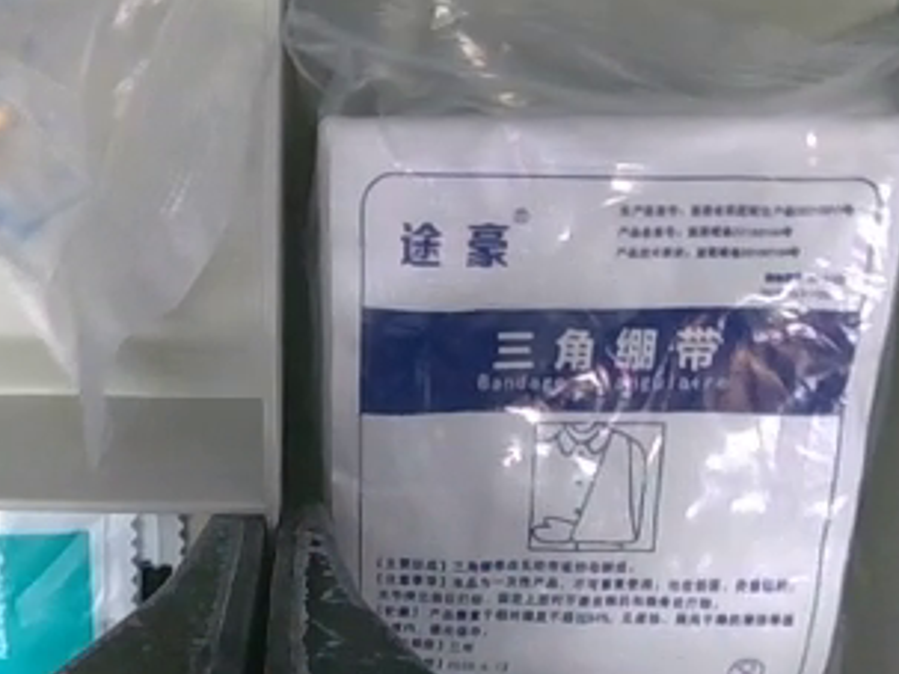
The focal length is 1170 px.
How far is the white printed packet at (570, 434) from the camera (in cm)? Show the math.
True span ≈ 6.9 cm
Opposite edges: (324, 434), (864, 434)
Apparent span = 864 - 324 = 540 px
Distance from the camera = focal length * true span / apparent span = 1170 * 6.9 / 540 = 14.9 cm
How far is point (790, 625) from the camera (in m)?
0.16
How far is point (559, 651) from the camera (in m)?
0.16
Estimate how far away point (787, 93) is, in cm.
14.0
